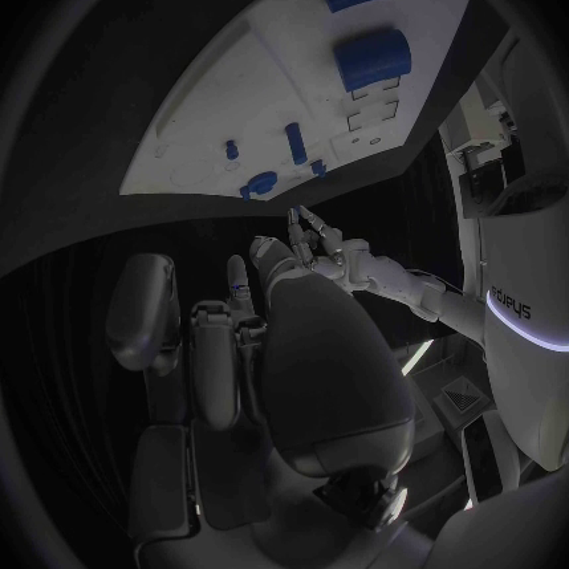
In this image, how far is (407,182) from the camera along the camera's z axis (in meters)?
1.106

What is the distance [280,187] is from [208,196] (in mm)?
175

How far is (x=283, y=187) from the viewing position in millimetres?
422

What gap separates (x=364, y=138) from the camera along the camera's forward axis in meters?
0.256

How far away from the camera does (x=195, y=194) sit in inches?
11.38

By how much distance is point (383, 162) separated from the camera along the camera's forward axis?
0.436 m

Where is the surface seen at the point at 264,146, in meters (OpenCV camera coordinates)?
(-0.026, -0.145, 0.208)

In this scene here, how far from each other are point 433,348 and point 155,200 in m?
2.877

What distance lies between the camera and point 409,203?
1.139m

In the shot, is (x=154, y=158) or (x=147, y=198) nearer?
(x=154, y=158)

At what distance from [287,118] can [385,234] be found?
1.207 metres

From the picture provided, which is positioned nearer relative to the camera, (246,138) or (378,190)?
(246,138)

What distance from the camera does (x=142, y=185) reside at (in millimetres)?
174

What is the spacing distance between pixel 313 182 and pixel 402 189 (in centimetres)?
110.4

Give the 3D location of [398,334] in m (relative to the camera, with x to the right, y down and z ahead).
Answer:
(1.070, 0.370, 1.448)

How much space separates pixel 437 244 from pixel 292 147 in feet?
5.080

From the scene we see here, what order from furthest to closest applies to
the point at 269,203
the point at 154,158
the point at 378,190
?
1. the point at 378,190
2. the point at 269,203
3. the point at 154,158

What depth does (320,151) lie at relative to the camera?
0.282 metres

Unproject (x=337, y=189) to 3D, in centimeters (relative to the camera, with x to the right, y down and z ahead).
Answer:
(20.5, -29.7, 64.0)

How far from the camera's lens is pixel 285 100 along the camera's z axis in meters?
0.135

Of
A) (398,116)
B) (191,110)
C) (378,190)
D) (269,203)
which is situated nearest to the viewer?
(191,110)

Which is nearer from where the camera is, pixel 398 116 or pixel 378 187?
pixel 398 116

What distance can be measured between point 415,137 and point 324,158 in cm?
23.0
